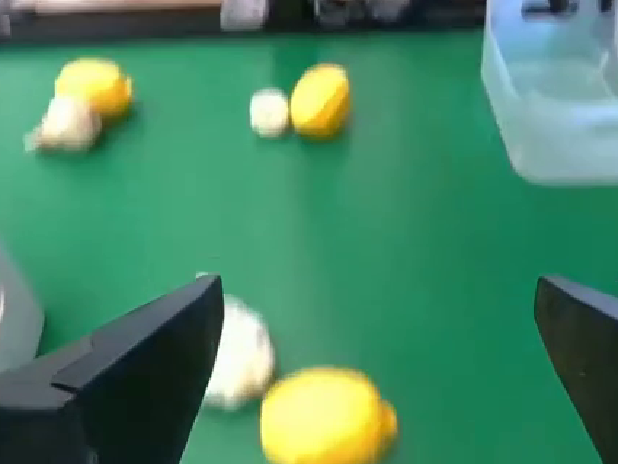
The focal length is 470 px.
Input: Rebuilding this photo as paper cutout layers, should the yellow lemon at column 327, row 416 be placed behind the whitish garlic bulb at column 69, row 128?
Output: no
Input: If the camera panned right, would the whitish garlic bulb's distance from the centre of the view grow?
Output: yes
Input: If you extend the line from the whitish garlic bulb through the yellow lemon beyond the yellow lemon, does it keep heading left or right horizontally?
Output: right
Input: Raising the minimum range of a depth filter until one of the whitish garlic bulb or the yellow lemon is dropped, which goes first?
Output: the yellow lemon
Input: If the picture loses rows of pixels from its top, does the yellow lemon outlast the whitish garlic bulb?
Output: yes
